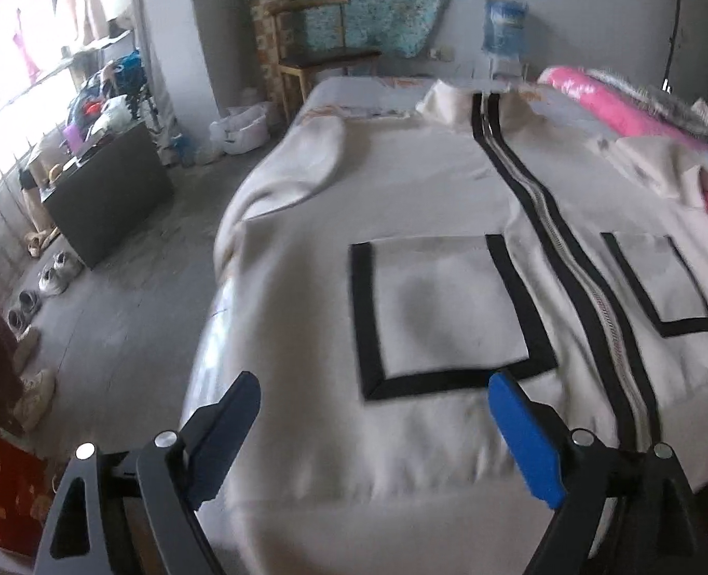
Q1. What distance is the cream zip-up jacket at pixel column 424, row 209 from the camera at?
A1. approximately 232 mm

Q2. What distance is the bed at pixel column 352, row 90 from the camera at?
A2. approximately 502 mm

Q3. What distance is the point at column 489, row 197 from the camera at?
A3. approximately 240 mm

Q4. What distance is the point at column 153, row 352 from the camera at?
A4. approximately 760 mm

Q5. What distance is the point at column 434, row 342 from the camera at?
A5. approximately 168 mm

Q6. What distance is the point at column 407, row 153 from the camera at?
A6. approximately 286 mm

